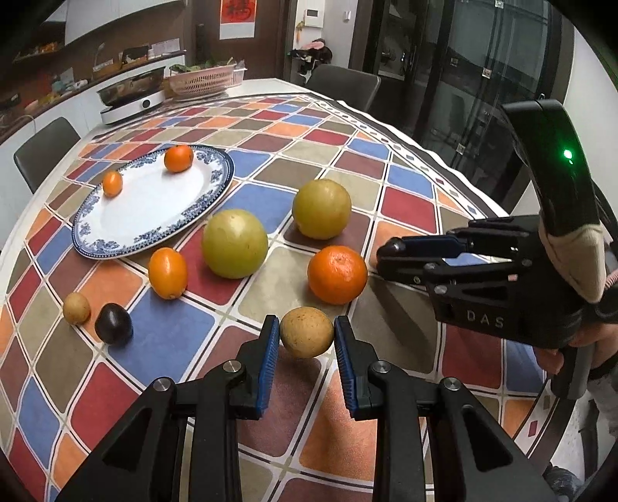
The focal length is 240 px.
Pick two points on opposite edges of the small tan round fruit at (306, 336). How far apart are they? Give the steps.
Actual span ≈ 2.6 cm
Endpoints: (306, 306), (306, 358)
Span in pixels = 358 - 306 = 52 px
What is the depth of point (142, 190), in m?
0.23
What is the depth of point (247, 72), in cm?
170.4
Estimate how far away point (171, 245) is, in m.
0.19
